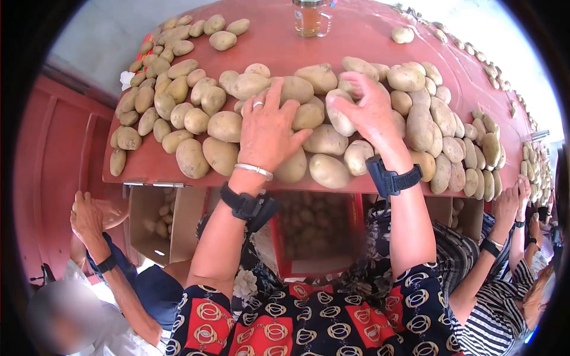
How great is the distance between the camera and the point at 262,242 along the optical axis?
0.758m

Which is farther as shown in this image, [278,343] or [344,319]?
[344,319]

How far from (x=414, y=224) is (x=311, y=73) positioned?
0.308 meters

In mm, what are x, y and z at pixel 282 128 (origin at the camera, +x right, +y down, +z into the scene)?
(-12, -81, 232)

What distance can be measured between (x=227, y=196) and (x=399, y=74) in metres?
0.399

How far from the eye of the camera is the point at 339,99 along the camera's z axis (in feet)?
0.770

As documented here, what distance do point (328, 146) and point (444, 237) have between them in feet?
1.442

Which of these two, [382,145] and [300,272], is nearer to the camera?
[382,145]

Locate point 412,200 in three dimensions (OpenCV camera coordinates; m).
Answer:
(0.167, 0.014, 0.213)

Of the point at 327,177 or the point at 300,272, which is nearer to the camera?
the point at 327,177

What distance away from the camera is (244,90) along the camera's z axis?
28.3 centimetres

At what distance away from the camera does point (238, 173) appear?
24.2 centimetres

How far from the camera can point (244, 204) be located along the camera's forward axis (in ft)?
0.787

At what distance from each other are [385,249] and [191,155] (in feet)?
1.319

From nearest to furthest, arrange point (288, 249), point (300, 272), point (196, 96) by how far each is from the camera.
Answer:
point (196, 96)
point (300, 272)
point (288, 249)

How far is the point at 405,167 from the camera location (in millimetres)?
204

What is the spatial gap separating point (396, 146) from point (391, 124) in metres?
0.031

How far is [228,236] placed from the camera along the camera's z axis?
24.1 centimetres

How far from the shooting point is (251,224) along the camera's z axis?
0.948 ft

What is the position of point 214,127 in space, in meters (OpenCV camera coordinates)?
(-0.129, -0.105, 0.277)

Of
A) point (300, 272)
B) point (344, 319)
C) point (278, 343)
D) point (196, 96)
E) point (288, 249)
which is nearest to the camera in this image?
point (278, 343)

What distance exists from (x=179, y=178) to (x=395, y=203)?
42.0 centimetres

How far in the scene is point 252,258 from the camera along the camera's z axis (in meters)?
0.344
